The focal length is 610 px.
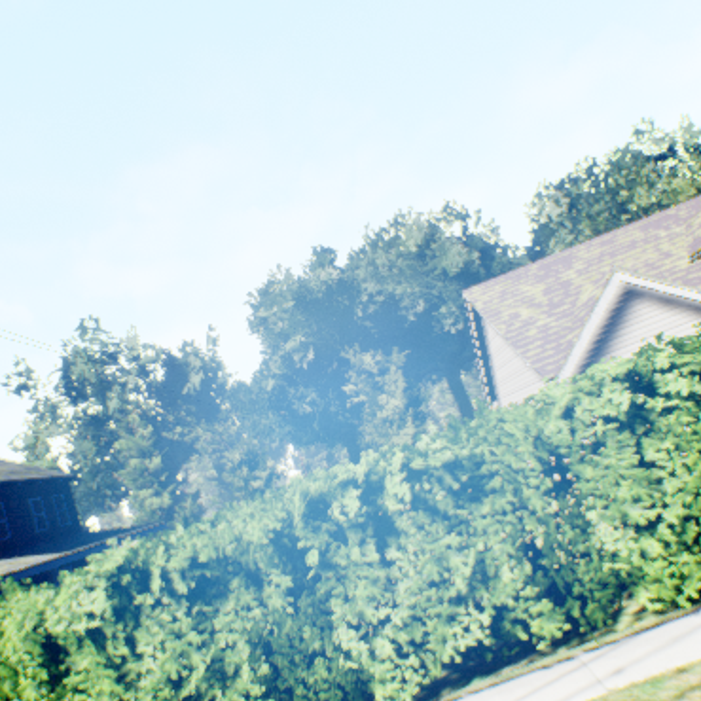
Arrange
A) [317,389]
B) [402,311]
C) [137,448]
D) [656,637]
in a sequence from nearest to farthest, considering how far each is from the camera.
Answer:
[656,637], [317,389], [402,311], [137,448]

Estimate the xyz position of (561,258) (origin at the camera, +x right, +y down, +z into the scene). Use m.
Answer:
(8.00, -3.51, 23.77)

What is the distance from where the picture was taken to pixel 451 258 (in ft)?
211

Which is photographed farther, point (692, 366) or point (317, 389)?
point (317, 389)

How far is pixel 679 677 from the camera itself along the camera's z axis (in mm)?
6309

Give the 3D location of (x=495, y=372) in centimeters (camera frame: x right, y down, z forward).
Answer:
(609, 94, 2635)

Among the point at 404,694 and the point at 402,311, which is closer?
the point at 404,694

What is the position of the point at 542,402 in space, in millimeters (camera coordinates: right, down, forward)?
(2604, 718, 8506)

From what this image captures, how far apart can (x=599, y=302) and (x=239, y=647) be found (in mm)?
14215

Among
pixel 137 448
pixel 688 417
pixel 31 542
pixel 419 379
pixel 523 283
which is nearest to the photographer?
pixel 688 417

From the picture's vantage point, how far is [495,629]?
8.18m

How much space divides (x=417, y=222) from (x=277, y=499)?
5816 cm

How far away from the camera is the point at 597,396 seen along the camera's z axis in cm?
855

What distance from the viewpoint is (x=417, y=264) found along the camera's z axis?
65.1 metres

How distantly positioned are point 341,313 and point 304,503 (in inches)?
2096

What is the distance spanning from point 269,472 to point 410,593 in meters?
41.8

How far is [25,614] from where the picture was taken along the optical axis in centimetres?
819

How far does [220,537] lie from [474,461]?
3.56 meters

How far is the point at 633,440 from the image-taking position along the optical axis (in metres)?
8.26

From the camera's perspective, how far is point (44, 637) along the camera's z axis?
827 cm

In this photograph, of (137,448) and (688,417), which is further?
(137,448)

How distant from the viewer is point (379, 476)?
27.2 ft

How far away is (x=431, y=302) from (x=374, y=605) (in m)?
61.0
